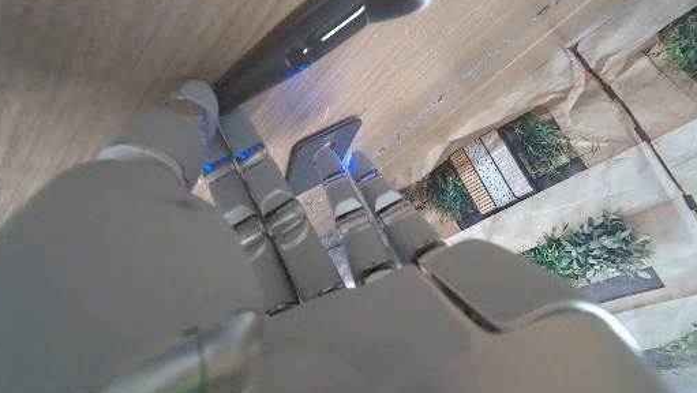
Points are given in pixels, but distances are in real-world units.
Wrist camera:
d(the point at [281, 27], the point at [611, 41]) ... 24 inches
the point at [281, 27] camera distance ... 5 inches
lens-to-point at [173, 19] distance ... 4 inches
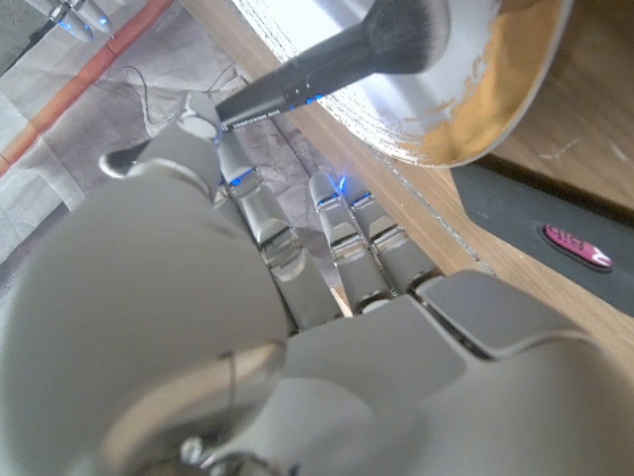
d(the dark card holder seen at [565, 238], the point at [7, 68]) ... 39 inches
the point at [587, 320] camera distance ... 7 inches
lens-to-dark card holder seen at [565, 238] distance ... 5 inches
